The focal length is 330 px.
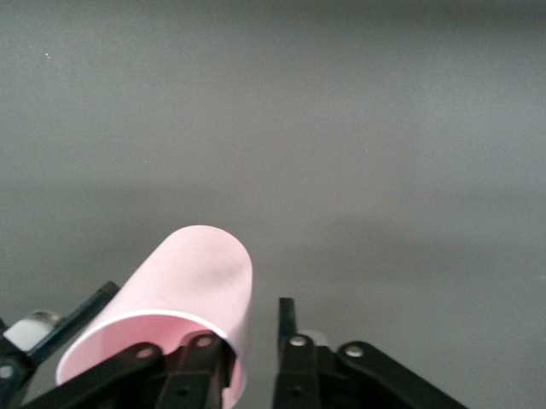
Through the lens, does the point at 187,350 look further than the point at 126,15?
No

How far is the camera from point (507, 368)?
1.604ft

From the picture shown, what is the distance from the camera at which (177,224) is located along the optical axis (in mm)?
430

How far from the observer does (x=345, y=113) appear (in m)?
0.392

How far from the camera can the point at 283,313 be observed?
0.495ft

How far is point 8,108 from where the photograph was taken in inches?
15.44

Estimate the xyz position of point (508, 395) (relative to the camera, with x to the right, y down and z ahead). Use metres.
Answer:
(0.358, 0.291, 0.502)

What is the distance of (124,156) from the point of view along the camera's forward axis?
407 millimetres

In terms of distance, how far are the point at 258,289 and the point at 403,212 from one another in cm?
21.7

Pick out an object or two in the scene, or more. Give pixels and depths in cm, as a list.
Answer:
- cup (192, 281): 14.8 cm

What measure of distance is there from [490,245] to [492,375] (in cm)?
21.4

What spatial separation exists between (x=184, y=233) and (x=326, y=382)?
11.4cm

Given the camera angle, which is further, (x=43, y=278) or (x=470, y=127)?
(x=43, y=278)

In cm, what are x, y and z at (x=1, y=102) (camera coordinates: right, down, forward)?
(-32.7, -12.3, 39.1)

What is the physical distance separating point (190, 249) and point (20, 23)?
0.386 m

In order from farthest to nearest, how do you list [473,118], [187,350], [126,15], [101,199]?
1. [101,199]
2. [473,118]
3. [126,15]
4. [187,350]

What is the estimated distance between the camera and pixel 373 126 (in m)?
0.396

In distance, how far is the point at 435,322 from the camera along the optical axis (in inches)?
18.41
